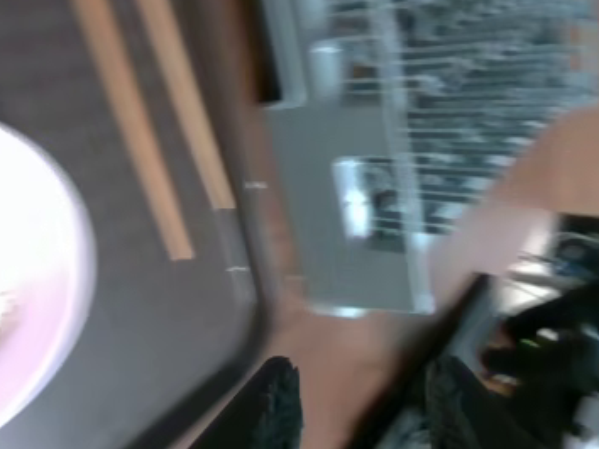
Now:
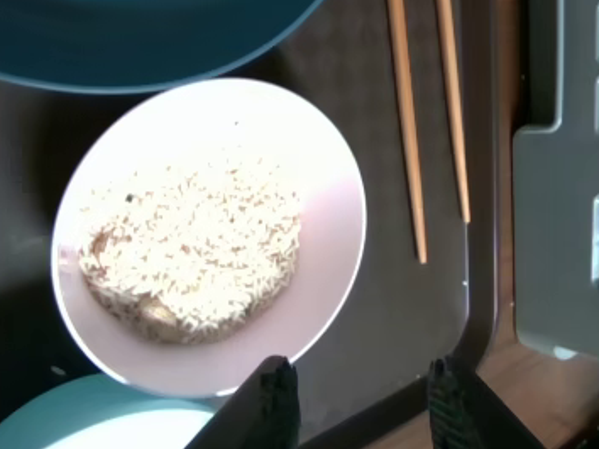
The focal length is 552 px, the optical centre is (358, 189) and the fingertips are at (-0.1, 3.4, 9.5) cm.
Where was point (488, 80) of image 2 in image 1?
[211, 63]
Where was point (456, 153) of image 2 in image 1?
[190, 141]
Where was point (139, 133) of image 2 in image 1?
out of view
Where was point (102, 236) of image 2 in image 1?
out of view
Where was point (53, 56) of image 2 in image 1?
out of view
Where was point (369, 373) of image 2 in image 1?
[146, 384]
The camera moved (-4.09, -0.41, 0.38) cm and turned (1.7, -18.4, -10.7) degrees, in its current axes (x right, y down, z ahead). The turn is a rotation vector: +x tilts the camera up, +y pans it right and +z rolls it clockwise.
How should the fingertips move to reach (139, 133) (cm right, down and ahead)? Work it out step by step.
In image 1: out of view, so can't triangulate
Estimated depth ≈ 19.3 cm
Right of the camera = (x − centre x) × depth / focal length = (139 − 358) × 19.3 / 552 = -7.7 cm
Down from the camera = (y − centre y) × depth / focal length = (133 − 189) × 19.3 / 552 = -2.0 cm
From the fingertips = (right, down, depth) − fingertips = (-7.7, -2.0, 19.3) − (-0.1, 3.4, 9.5) = (-7.6, -5.4, 9.8) cm
Between the fingers? no
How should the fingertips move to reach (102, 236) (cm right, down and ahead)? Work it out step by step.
In image 1: out of view, so can't triangulate
Estimated depth ≈ 20.5 cm
Right of the camera = (x − centre x) × depth / focal length = (102 − 358) × 20.5 / 552 = -9.5 cm
Down from the camera = (y − centre y) × depth / focal length = (236 − 189) × 20.5 / 552 = 1.7 cm
From the fingertips = (right, down, depth) − fingertips = (-9.5, 1.7, 20.5) − (-0.1, 3.4, 9.5) = (-9.4, -1.7, 11.0) cm
Between the fingers? no
